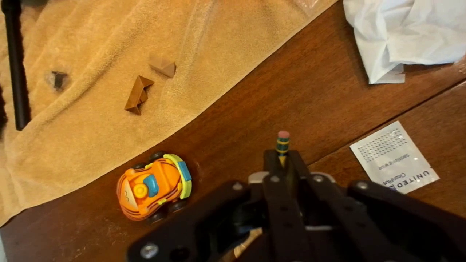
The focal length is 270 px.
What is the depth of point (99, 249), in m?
0.481
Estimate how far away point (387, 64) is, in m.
0.322
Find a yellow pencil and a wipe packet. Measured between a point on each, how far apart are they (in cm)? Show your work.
Yellow pencil: pixel (282, 145), depth ≈ 16.5 cm
Wipe packet: pixel (394, 158), depth ≈ 32.3 cm
Difference in the image plane ≈ 16.6 cm
Depth difference = 32.3 - 16.5 = 15.8 cm
Total distance = √(difference in the image plane² + depth difference²) = √(16.6² + 15.8²) = 22.9 cm
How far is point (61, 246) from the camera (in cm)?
51.6
